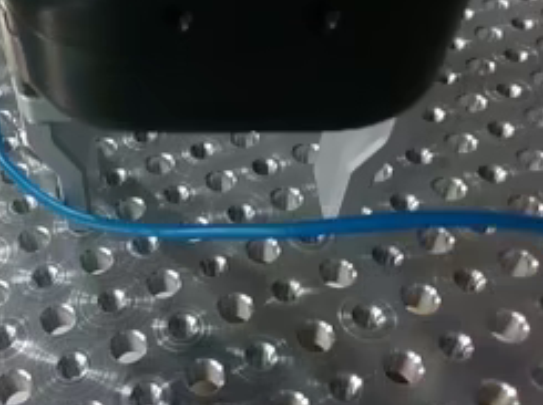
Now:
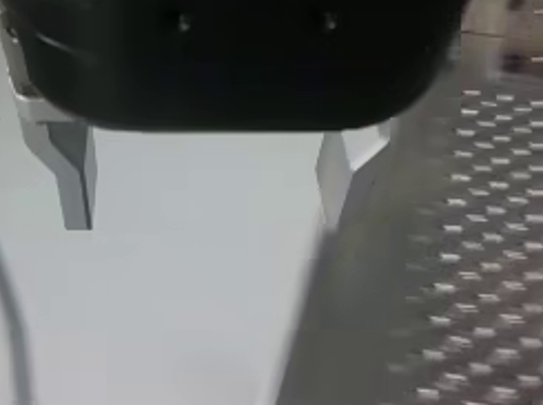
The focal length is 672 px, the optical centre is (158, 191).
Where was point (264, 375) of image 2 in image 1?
out of view
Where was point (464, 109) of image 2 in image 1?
out of view
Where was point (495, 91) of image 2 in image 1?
out of view
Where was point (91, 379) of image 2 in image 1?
out of view
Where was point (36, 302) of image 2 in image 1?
out of view
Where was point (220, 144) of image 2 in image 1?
out of view
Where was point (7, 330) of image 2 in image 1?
out of view
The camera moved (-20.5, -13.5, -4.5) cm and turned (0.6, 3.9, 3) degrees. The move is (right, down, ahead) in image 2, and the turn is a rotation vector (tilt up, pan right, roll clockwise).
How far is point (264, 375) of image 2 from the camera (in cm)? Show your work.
In image 1: out of view, so can't triangulate
Depth by eye ≈ 30.6 cm
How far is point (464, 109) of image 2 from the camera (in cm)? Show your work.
In image 1: out of view, so can't triangulate
Depth by eye ≈ 42.0 cm
